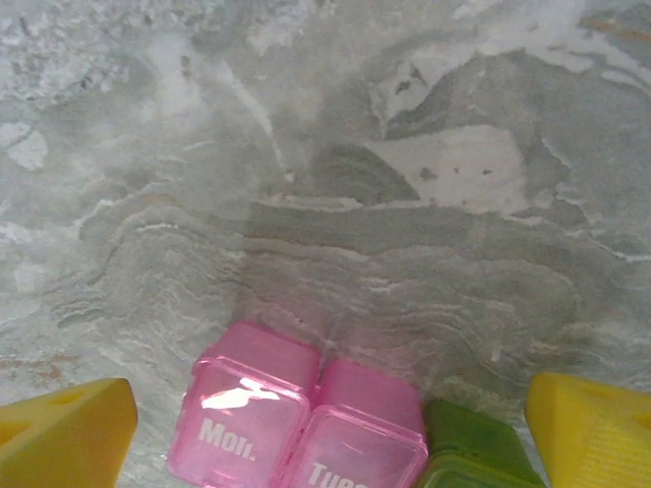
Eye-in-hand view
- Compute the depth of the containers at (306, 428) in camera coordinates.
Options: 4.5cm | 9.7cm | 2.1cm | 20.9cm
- 9.7cm
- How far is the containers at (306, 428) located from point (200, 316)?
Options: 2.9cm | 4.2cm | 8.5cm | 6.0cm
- 4.2cm
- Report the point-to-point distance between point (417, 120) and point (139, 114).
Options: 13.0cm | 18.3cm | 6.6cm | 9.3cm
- 6.6cm
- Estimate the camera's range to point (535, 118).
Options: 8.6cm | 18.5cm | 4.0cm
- 8.6cm
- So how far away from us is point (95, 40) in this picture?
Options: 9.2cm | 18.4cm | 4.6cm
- 9.2cm
